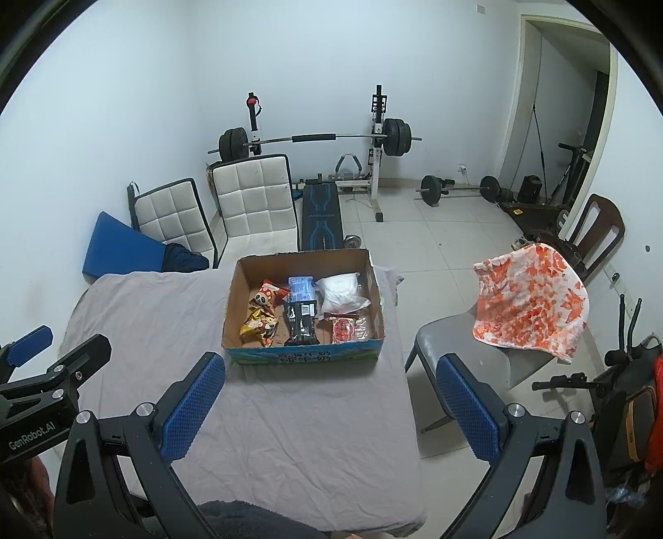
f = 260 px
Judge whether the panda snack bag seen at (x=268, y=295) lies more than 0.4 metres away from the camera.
yes
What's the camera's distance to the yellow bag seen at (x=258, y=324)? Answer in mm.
approx. 586 millimetres
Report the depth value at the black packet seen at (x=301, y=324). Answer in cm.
approx. 60.4 centimetres
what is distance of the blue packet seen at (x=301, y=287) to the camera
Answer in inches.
approx. 26.0 inches
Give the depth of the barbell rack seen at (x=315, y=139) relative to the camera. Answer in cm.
approx. 179.0 centimetres
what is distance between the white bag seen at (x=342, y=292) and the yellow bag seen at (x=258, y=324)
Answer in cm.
approx. 21.6 centimetres
